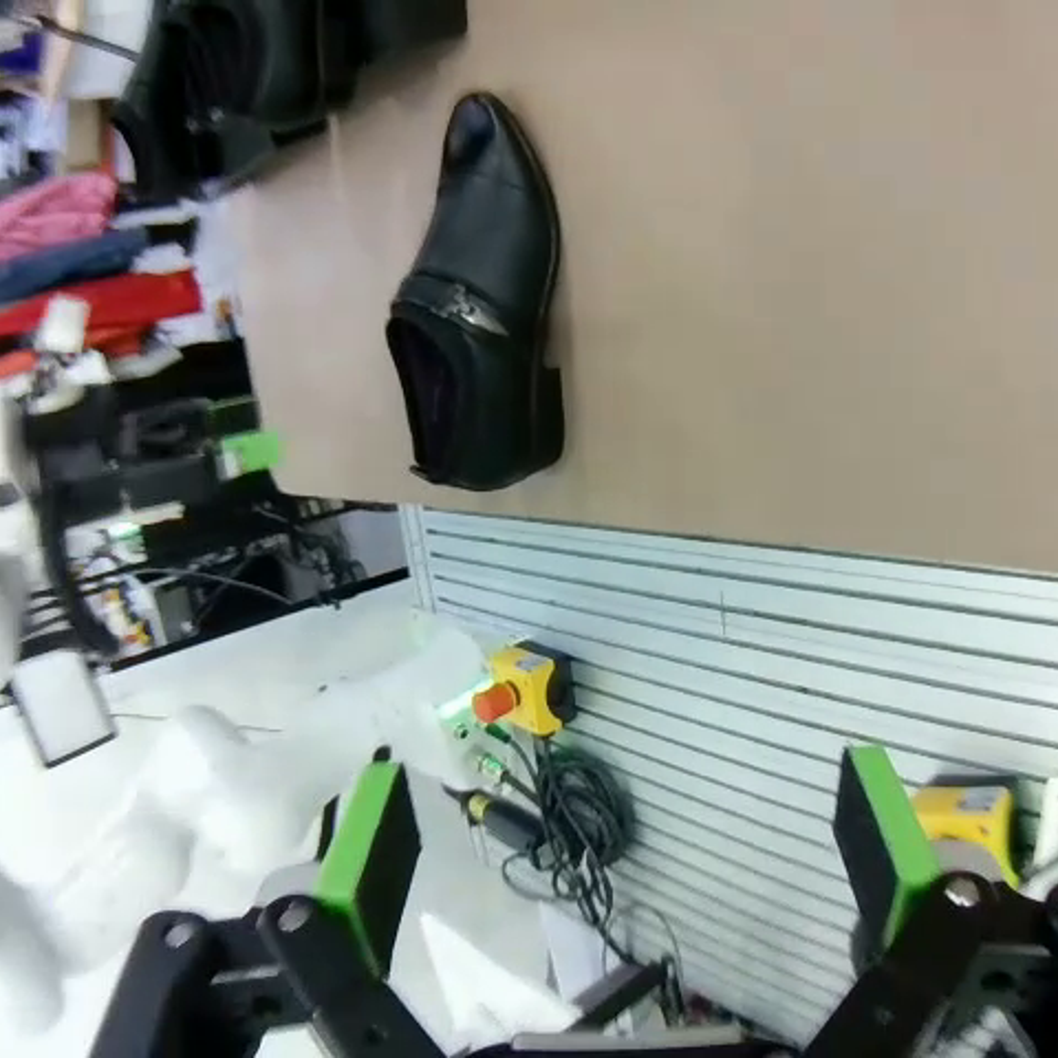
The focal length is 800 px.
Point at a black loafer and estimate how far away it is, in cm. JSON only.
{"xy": [468, 329], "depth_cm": 47.1}
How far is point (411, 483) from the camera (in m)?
0.713
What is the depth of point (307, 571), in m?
3.455
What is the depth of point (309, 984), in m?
0.078
